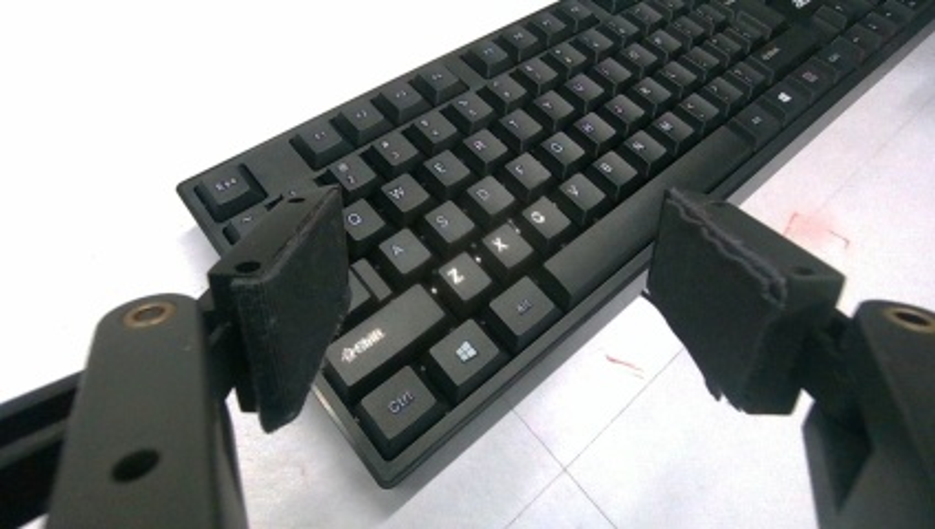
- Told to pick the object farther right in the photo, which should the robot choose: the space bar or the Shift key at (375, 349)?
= the space bar
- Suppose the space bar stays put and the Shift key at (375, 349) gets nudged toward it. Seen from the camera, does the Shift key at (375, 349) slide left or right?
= right
